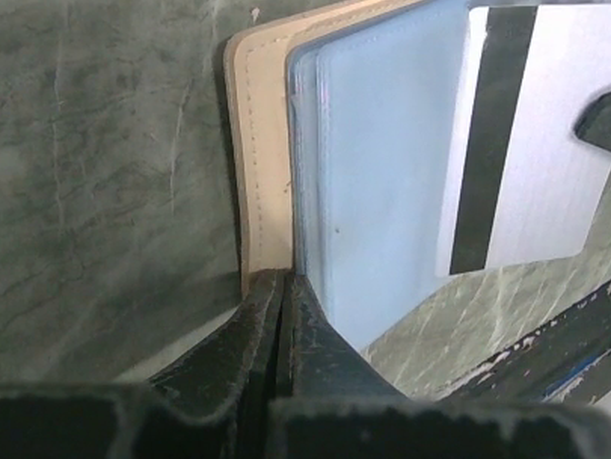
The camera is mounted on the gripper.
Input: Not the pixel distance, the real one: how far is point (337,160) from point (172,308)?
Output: 2.0 in.
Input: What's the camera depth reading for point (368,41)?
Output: 4.9 in.
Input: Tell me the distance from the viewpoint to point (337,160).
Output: 5.2 in.
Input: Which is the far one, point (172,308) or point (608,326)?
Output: Point (608,326).
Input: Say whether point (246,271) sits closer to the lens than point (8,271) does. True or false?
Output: False.
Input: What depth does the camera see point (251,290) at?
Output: 5.0 in.
